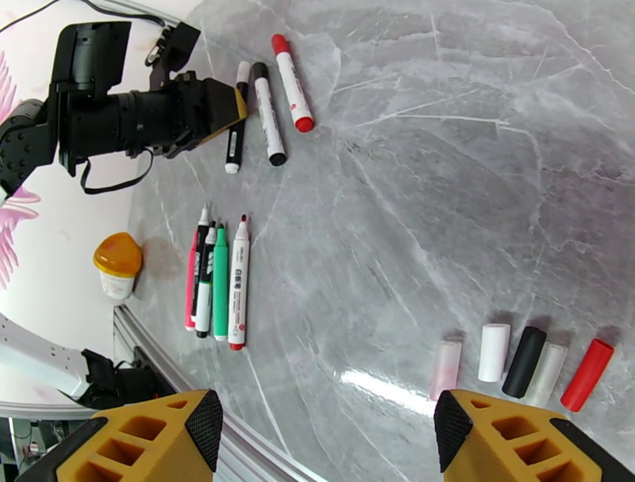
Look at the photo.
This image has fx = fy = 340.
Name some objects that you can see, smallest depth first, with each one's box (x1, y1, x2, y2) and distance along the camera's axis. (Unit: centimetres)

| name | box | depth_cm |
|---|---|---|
| red marker cap | [560, 339, 614, 412] | 11.6 |
| white marker cap | [523, 342, 568, 407] | 13.6 |
| black marker cap | [502, 327, 547, 399] | 14.4 |
| white marker cap | [478, 323, 510, 382] | 15.8 |
| white marker cap | [430, 341, 462, 401] | 17.5 |
| pink marker | [271, 34, 314, 133] | 27.2 |
| white black marker | [252, 63, 287, 166] | 29.2 |
| black marker cap | [269, 153, 287, 166] | 29.4 |
| red marker cap | [271, 34, 291, 55] | 31.0 |
| white red marker | [228, 215, 250, 350] | 31.1 |
| green marker | [212, 224, 229, 341] | 33.0 |
| black marker cap | [252, 62, 268, 79] | 33.1 |
| white marker cap | [225, 163, 240, 174] | 34.5 |
| pink marker | [184, 232, 198, 331] | 37.1 |
| orange white plastic container | [94, 232, 142, 300] | 50.2 |

